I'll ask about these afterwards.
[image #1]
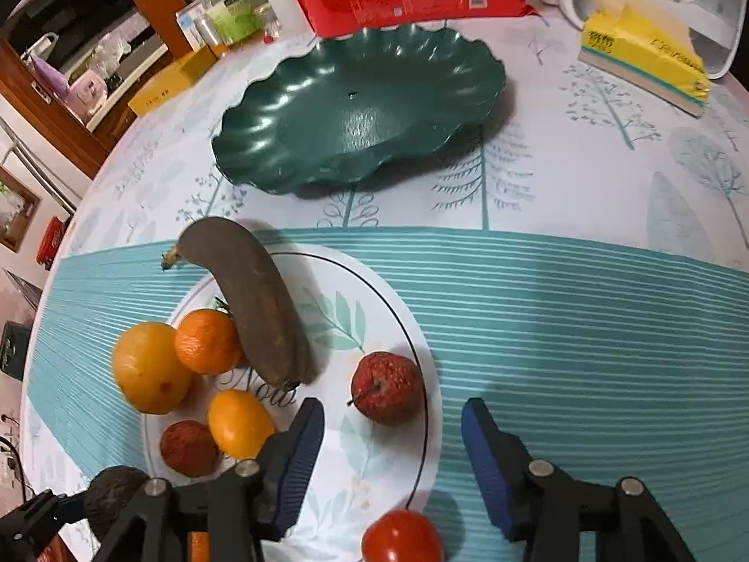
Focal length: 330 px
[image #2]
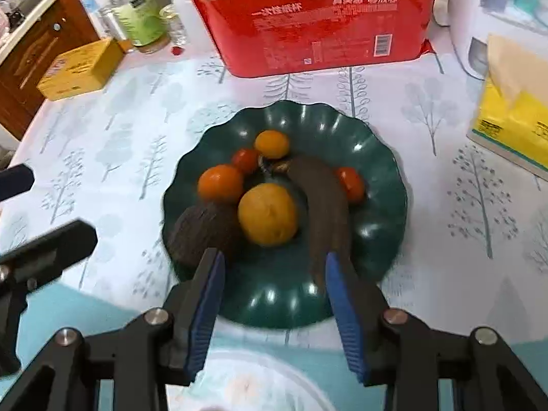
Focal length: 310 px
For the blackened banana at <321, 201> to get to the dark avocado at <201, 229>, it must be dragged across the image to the left.
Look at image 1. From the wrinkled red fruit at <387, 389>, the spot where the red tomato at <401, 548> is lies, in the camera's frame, 0.6 centimetres right, 5.9 centimetres down and 2.4 centimetres back.
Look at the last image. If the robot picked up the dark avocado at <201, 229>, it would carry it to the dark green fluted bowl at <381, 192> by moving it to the right in the frame.
